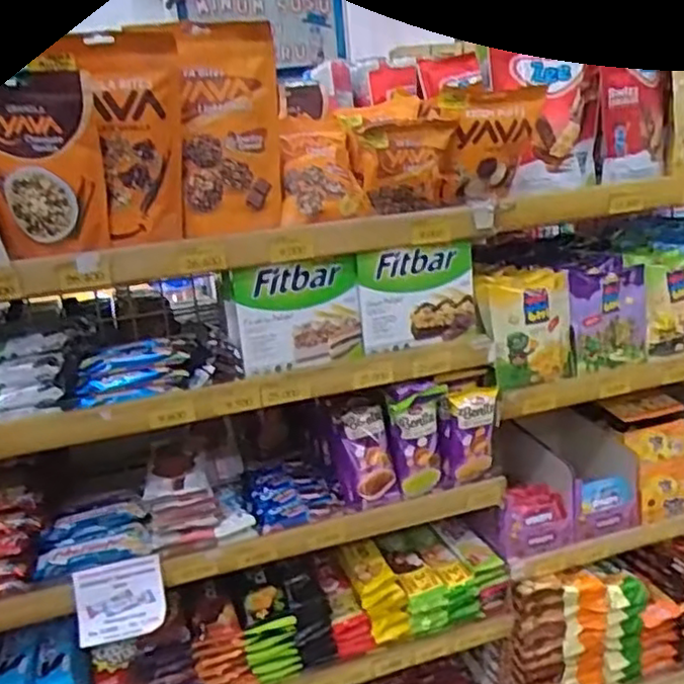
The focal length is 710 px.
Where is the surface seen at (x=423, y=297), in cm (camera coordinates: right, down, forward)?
(10.2, -5.5, 89.4)

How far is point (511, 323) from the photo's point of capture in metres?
0.937

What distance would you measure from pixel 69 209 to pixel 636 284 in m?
0.742

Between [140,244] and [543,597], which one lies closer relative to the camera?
[140,244]

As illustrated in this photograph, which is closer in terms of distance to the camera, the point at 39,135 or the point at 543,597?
the point at 39,135

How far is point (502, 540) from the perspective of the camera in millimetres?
1015

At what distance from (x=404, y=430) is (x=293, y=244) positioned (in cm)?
28.5

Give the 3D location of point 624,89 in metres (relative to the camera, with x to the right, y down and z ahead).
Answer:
(0.368, -0.329, 0.925)

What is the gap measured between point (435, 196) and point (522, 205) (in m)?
0.116

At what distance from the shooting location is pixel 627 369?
1.005m

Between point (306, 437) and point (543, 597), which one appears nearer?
point (543, 597)

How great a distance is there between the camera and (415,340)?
0.906m

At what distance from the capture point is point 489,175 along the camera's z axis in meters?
0.873

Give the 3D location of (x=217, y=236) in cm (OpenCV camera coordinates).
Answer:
(-14.3, -12.1, 81.3)

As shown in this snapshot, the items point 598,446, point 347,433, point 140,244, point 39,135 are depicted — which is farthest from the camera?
point 598,446

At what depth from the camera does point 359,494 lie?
0.940m

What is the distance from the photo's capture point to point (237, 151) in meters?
0.819

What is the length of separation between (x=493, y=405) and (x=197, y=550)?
0.421m

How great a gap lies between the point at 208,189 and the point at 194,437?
1.269ft

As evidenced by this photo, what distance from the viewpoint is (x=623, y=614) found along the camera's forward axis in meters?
1.054

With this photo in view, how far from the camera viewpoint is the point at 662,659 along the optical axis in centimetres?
109.4

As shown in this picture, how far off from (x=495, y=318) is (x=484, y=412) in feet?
0.408

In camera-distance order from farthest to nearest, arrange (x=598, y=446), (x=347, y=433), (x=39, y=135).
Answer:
(x=598, y=446) > (x=347, y=433) > (x=39, y=135)
